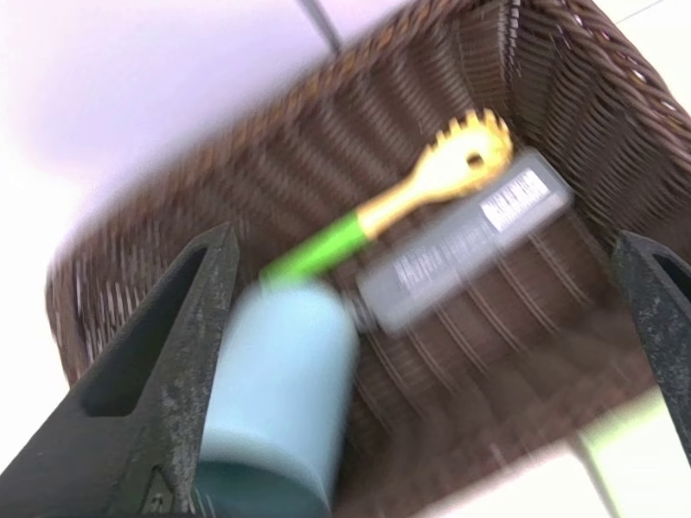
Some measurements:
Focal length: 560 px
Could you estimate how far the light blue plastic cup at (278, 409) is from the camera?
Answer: 237 millimetres
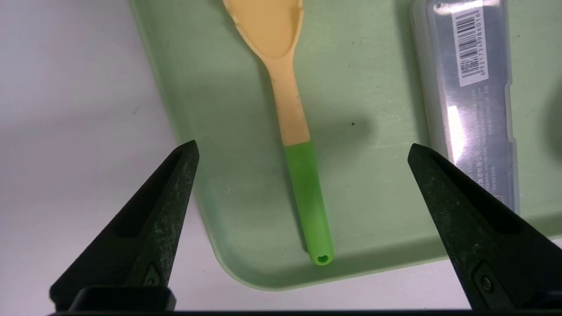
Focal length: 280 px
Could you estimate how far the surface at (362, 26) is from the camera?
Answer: 134 millimetres
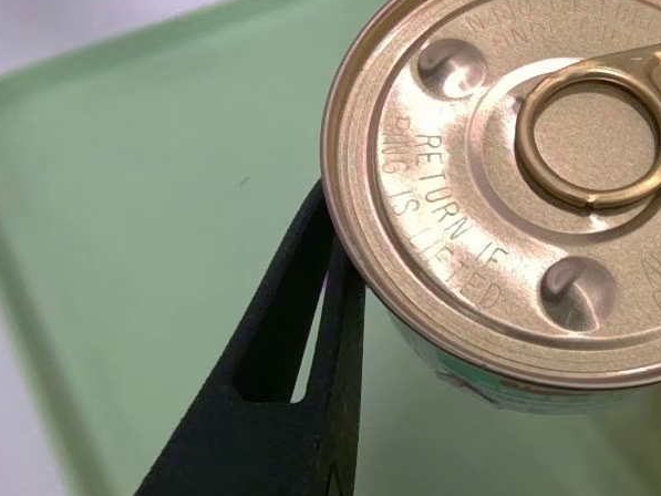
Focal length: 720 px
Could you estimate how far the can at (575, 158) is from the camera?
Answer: 89 millimetres
